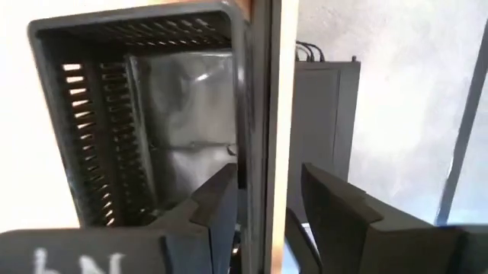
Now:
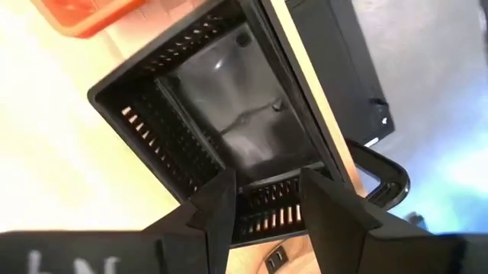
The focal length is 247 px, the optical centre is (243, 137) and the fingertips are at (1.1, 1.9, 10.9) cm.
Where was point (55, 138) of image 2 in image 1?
out of view
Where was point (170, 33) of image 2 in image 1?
[157, 11]
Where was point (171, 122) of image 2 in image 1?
[118, 105]
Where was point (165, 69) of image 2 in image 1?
[143, 51]
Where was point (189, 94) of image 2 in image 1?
[153, 89]
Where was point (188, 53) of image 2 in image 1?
[175, 48]
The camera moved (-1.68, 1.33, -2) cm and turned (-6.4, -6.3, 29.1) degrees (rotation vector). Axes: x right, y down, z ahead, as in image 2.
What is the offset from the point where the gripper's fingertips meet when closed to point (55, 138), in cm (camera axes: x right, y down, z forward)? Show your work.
Match in image 1: out of view, so can't triangulate
Depth ≈ 20.4 cm
Right of the camera ≈ -15.7 cm
Down from the camera ≈ 0.1 cm
Offset = (right, down, depth) − fingertips = (-15.7, 0.1, 20.4) − (1.1, 1.9, 10.9) = (-16.8, -1.8, 9.5) cm
Is that point where the fingertips would close? no
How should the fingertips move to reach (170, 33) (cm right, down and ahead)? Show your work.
Match in image 1: (157, 11)
Lens distortion: small
With the camera's turn undone = (157, 11) rotated by (6.4, 6.3, -29.1) degrees = (125, 35)
Shift in x = 125 − 170 = -45 px
Pixels from centre = 125 − 243 = -118 px
Depth = (focal length × move right − pixels from centre × move ahead) ÷ shift = (247 × (-1.68) − (-118) × (-2)) ÷ (-45) = (-414.96 − 236) ÷ (-45) = -650.96 ÷ (-45) = 14.5 cm
Right of the camera = (x − centre x) × depth ÷ focal length = (170 − 243) × 14.5 ÷ 247 = -4.3 cm
Down from the camera = (y − centre y) × depth ÷ focal length = (33 − 137) × 14.5 ÷ 247 = -6.1 cm
Offset = (right, down, depth) − fingertips = (-4.3, -6.1, 14.5) − (1.1, 1.9, 10.9) = (-5.4, -8.0, 3.6) cm
Is that point where the fingertips would close? no
